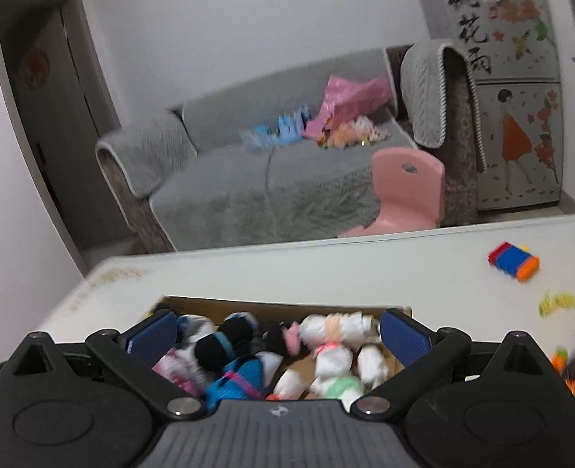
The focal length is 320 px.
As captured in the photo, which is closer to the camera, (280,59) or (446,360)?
(446,360)

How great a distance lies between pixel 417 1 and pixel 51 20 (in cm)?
235.1

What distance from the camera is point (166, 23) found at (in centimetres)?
151.3

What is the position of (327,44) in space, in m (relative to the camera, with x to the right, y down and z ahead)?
(0.210, -0.977, 1.443)

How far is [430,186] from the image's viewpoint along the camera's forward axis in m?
0.750

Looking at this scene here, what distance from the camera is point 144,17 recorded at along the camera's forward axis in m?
1.497

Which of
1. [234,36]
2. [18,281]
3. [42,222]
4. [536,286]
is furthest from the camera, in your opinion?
[234,36]

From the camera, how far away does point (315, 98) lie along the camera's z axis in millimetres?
1461

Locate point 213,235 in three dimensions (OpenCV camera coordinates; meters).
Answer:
(-0.312, 0.005, 1.330)

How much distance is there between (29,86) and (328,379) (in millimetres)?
2726

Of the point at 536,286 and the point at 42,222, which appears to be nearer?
the point at 536,286

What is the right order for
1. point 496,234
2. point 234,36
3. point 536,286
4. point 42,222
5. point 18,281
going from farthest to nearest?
point 234,36
point 42,222
point 18,281
point 496,234
point 536,286

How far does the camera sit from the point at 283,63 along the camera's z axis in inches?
60.67

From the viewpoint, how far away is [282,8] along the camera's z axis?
1.388 m

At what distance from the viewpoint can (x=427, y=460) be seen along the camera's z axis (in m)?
0.039

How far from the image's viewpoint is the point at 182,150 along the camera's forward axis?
64.34 inches

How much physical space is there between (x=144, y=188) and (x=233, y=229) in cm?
48.7

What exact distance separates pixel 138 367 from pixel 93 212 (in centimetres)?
253.9

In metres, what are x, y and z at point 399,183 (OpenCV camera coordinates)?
(0.316, -0.142, 0.863)

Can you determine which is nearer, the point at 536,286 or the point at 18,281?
the point at 536,286

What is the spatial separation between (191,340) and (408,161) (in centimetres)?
72.4

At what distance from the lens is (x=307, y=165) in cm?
116.3

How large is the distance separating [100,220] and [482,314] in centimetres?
251.0
